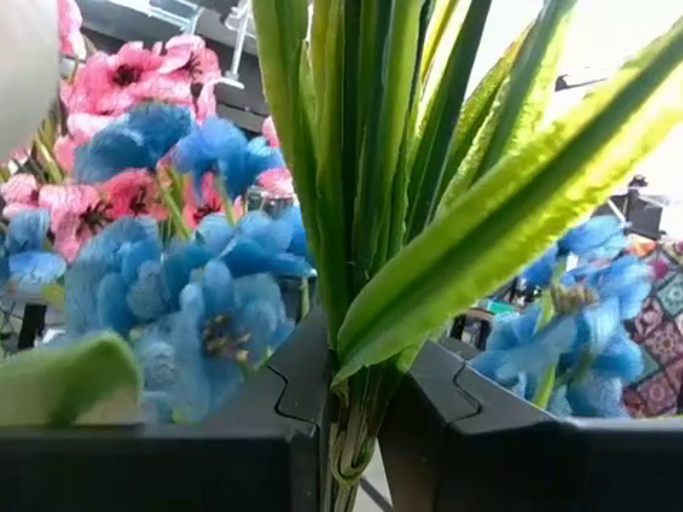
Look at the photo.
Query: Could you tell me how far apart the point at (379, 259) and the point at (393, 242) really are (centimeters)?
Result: 0.4
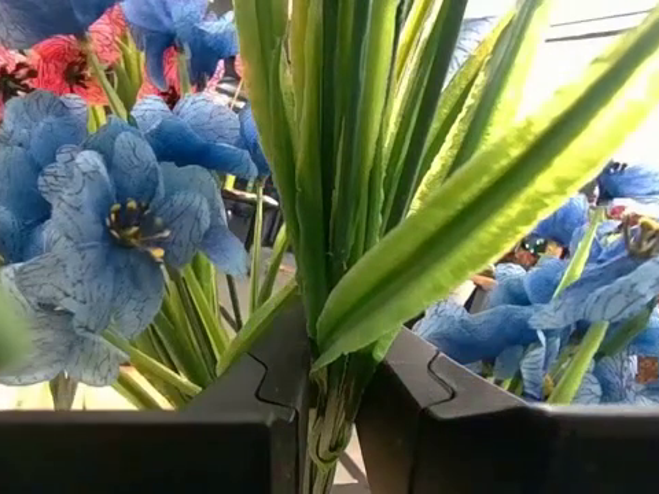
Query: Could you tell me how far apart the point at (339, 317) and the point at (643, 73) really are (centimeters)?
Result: 6.0
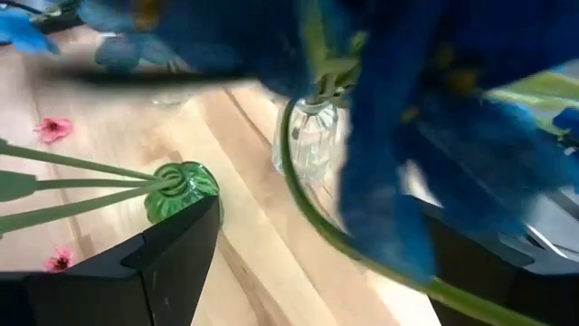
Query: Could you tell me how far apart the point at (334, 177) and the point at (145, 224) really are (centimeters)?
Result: 19.8
